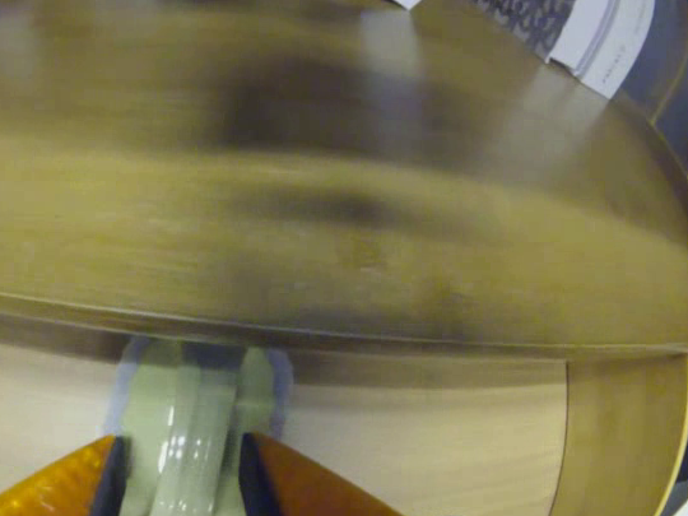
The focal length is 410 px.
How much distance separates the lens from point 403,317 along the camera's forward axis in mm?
78

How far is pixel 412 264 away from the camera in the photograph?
0.085 metres

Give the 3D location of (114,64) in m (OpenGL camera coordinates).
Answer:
(-0.062, 0.069, -0.096)

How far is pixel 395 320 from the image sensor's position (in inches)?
3.03

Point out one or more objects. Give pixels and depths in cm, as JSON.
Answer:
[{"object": "countertop", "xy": [177, 196], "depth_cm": 7.6}]

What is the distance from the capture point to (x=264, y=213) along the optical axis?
80mm

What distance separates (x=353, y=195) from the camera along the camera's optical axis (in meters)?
0.090

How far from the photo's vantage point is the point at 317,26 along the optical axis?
0.137 metres

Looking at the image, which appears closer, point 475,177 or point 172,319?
point 172,319

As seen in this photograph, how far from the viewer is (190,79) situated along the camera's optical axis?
98 millimetres

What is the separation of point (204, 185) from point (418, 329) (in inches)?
2.12

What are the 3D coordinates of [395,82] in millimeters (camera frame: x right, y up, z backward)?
(22, 65, -125)

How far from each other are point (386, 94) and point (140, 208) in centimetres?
8.5

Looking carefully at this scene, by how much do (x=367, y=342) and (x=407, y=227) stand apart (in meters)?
0.031

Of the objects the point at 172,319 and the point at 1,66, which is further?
the point at 1,66

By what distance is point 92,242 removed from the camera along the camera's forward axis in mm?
66

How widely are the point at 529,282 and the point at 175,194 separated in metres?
0.086

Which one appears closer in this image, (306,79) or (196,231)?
(196,231)
